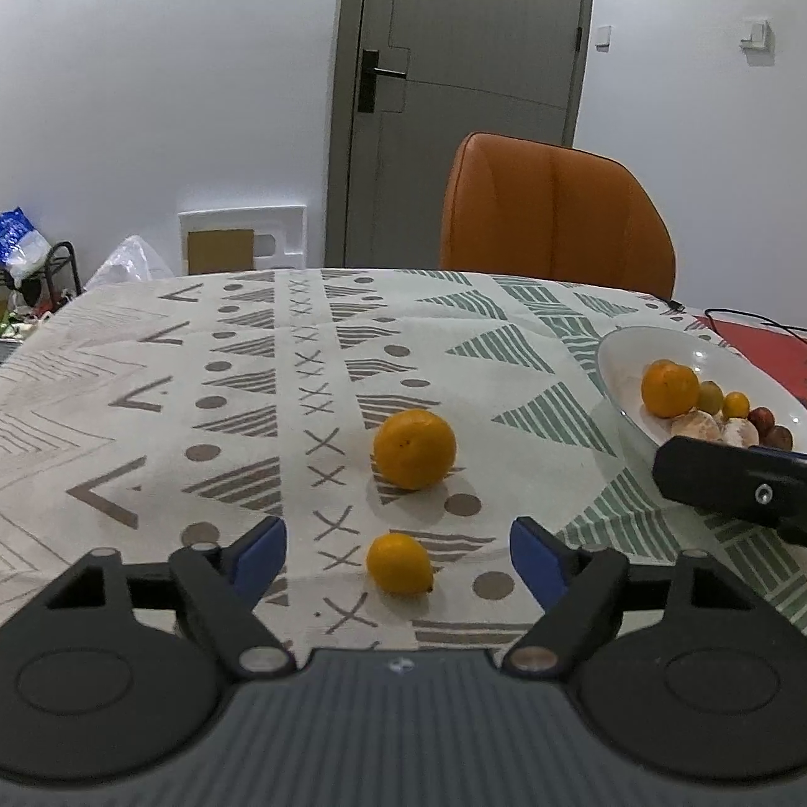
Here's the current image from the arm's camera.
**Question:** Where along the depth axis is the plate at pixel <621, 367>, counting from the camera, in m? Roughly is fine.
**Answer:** Approx. 0.30 meters

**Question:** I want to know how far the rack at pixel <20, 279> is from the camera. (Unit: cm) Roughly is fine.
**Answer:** Approx. 116 centimeters

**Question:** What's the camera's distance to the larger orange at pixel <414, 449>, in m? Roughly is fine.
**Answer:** Approx. 0.21 meters

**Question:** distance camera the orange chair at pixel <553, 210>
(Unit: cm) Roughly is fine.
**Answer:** Approx. 71 centimeters

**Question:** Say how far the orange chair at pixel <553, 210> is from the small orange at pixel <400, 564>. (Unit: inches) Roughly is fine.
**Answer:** Approx. 29 inches

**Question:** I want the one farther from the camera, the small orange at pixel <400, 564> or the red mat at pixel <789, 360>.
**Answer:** The red mat

